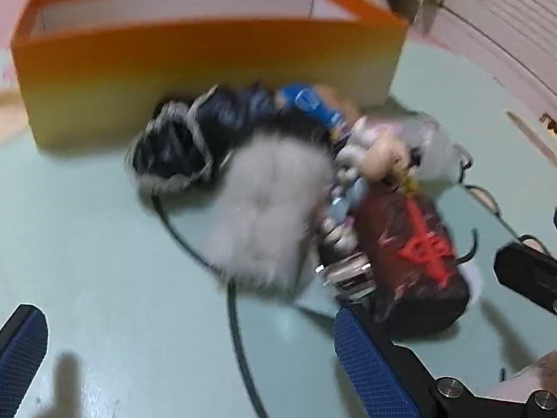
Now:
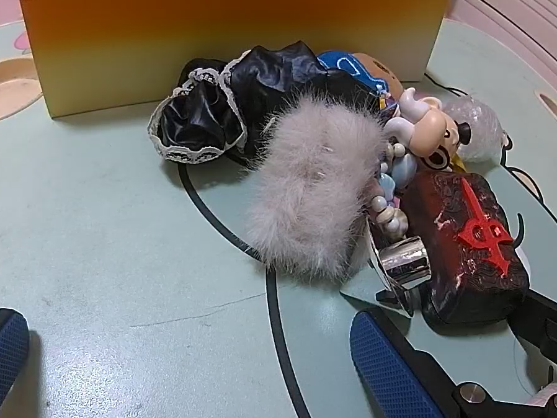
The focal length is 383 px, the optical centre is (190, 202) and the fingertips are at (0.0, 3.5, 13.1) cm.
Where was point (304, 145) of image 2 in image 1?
[257, 176]
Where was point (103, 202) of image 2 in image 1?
[85, 226]
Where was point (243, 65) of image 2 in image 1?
[208, 103]
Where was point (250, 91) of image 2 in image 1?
[213, 127]
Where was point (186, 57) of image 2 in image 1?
[159, 92]
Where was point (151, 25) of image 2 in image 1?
[128, 67]
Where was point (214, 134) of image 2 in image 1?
[182, 166]
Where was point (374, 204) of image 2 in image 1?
[322, 226]
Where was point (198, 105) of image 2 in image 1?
[168, 140]
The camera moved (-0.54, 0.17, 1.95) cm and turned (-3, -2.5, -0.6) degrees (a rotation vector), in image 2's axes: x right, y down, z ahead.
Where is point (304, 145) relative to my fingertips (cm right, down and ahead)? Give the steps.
Match in image 1: (257, 176)
Lens distortion: too large to triangulate
Depth by eye ≈ 11.0 cm
Right of the camera = (x - centre x) · depth / focal length = (304 - 190) · 11.0 / 383 = 3.3 cm
Down from the camera = (y - centre y) · depth / focal length = (145 - 202) · 11.0 / 383 = -1.6 cm
From the fingertips = (right, down, depth) - fingertips = (3.3, -1.6, 11.0) - (0.0, 3.5, 13.1) = (3.3, -5.1, -2.1) cm
If I closed now, would that point be between the fingertips? no
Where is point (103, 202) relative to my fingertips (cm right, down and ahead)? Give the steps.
Match in image 1: (85, 226)
Lens distortion: small
With the camera's turn undone = (85, 226) rotated by (3, 2.5, 0.6) degrees = (103, 205)
Parallax in y = 205 - 202 = 3 px, too small to triangulate
Depth by eye ≈ 14.8 cm
Right of the camera = (x - centre x) · depth / focal length = (103 - 190) · 14.8 / 383 = -3.4 cm
Down from the camera = (y - centre y) · depth / focal length = (202 - 202) · 14.8 / 383 = 0.0 cm
From the fingertips = (right, down, depth) - fingertips = (-3.4, 0.0, 14.8) - (0.0, 3.5, 13.1) = (-3.4, -3.5, 1.7) cm
If I closed now, would that point be between the fingertips? no
